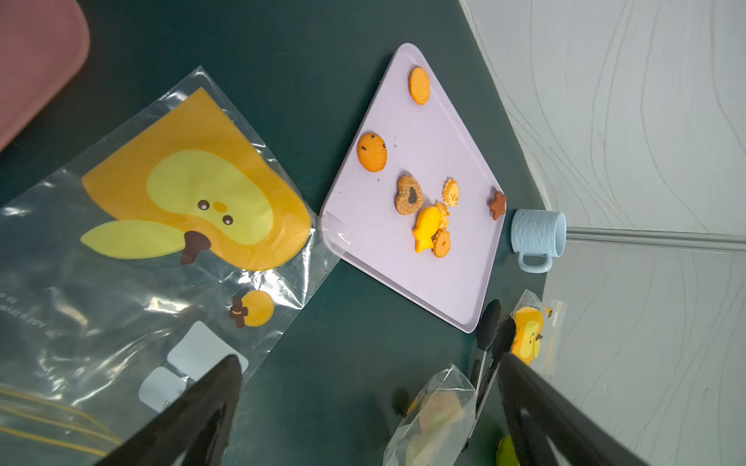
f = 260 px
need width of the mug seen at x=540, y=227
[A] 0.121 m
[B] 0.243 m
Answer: [A]
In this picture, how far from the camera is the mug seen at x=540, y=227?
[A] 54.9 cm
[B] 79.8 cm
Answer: [A]
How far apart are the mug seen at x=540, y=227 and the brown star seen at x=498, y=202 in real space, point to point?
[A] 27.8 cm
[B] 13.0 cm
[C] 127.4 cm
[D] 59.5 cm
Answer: [B]
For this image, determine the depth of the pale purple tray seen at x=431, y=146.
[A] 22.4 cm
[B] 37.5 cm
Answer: [B]
